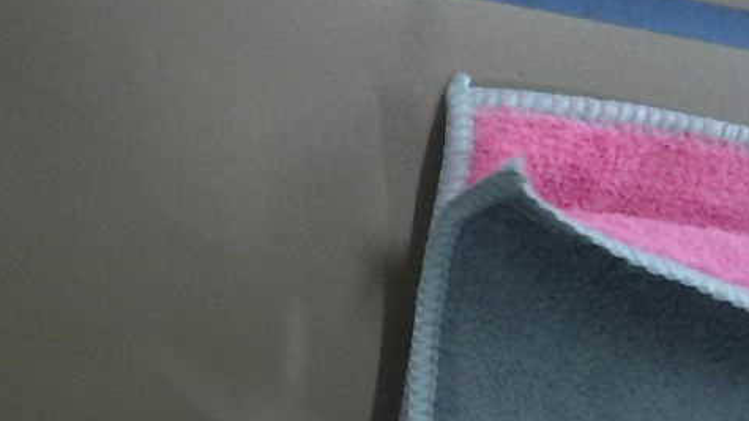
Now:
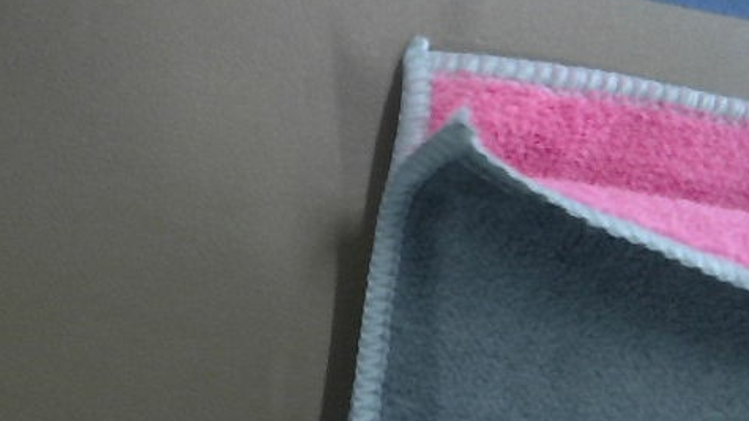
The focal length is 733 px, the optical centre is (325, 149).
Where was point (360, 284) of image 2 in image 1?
[408, 309]
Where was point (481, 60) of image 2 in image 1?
[520, 96]
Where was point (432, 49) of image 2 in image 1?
[473, 85]
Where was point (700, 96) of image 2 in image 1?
[724, 127]
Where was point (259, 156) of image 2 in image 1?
[312, 188]
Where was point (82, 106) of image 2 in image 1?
[148, 143]
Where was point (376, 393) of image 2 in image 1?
[427, 413]
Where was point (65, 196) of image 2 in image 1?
[132, 227]
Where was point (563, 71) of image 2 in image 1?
[596, 105]
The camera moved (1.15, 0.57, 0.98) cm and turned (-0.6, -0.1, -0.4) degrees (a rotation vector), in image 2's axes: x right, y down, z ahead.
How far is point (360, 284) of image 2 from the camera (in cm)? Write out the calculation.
In image 1: (408, 309)
Lens distortion: small
Without the rotation = (408, 309) rotated by (0.6, 0.1, 0.4) degrees = (408, 302)
Shift in x = 408 - 360 = 48 px
Pixels from centre = 408 - 325 = 83 px
Depth = (focal length * move right - pixels from centre * move ahead) / shift = (733 * 1.15 - 83 * 0.98) / 48 = (842.95 - 81.34) / 48 = 761.61 / 48 = 15.9 cm
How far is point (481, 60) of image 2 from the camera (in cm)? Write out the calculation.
In image 1: (520, 96)
Lens distortion: small
Without the rotation = (520, 96) rotated by (0.6, 0.1, 0.4) degrees = (522, 90)
Shift in x = 522 - 481 = 41 px
Pixels from centre = 522 - 325 = 197 px
Depth = (focal length * move right - pixels from centre * move ahead) / shift = (733 * 1.15 - 197 * 0.98) / 41 = (842.95 - 193.06) / 41 = 649.89 / 41 = 15.9 cm
